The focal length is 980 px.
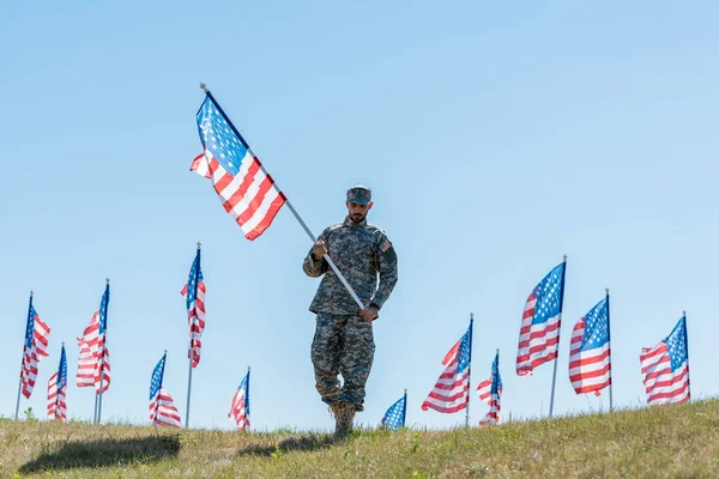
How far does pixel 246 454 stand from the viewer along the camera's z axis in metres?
9.55

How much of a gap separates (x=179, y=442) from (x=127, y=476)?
1873 millimetres

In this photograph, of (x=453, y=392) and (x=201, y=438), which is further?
(x=453, y=392)

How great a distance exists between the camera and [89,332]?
29016 millimetres

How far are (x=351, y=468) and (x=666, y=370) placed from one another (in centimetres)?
2123

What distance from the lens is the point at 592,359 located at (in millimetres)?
24156

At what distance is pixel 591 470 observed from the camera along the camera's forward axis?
22.4 ft

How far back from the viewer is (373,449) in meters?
8.93

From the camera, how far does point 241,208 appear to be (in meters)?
11.0

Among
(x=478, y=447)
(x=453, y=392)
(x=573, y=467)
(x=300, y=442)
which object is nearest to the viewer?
(x=573, y=467)

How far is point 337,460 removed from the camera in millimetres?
8570

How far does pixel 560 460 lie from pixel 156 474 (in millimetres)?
3585

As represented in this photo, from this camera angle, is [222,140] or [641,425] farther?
[222,140]

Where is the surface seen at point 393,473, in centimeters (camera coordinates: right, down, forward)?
(27, 185, 772)

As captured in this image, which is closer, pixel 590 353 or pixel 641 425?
pixel 641 425

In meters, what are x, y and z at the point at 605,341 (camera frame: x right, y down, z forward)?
(6.24, 2.60, 24.83)

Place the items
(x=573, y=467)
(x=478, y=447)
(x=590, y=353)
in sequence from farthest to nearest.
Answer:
1. (x=590, y=353)
2. (x=478, y=447)
3. (x=573, y=467)

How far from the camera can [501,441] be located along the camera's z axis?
8414 mm

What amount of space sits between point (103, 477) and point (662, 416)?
4.93m

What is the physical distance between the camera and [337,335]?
1042 centimetres

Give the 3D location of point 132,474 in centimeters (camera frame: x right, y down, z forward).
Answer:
(-202, 209, 871)

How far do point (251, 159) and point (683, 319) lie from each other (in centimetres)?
2090

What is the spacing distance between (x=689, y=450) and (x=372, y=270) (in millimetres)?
4288
